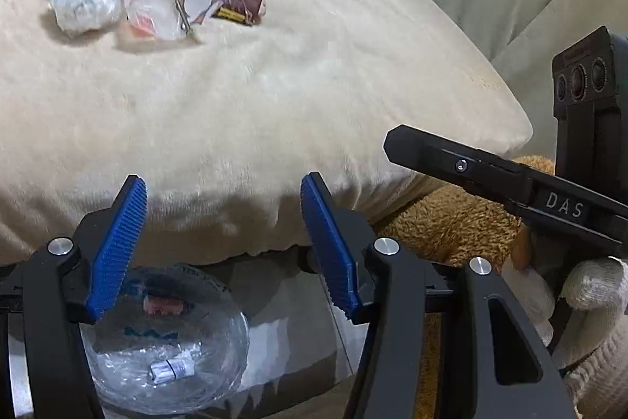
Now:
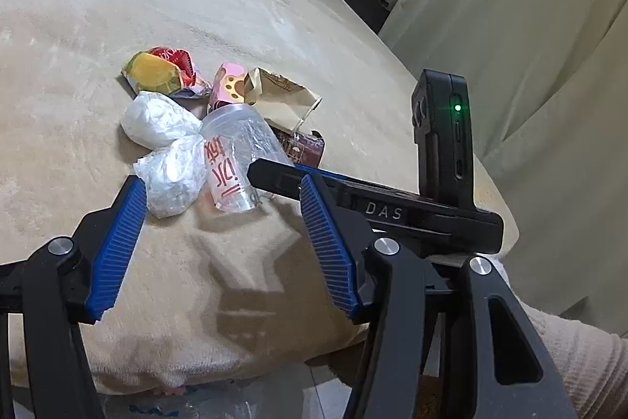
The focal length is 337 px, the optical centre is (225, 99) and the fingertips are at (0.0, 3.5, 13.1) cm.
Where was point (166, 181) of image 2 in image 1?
out of view
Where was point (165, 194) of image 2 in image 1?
[69, 3]
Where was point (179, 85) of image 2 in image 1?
out of view
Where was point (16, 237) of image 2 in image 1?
out of view
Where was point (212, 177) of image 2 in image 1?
out of view
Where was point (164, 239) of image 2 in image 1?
[77, 57]
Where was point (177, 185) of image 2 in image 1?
out of view
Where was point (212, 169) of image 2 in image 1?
out of view
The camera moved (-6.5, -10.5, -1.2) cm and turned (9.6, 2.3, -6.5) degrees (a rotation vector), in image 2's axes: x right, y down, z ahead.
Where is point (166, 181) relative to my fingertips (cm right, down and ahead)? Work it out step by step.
Same point in image 1: out of view, so can't triangulate
Depth ≈ 21.8 cm
Right of the camera ≈ -3.9 cm
Down from the camera ≈ 5.5 cm
Offset = (right, down, depth) - fingertips = (-3.9, 5.5, 21.8) - (0.0, 3.5, 13.1) = (-3.9, 2.0, 8.7) cm
Between the fingers? no
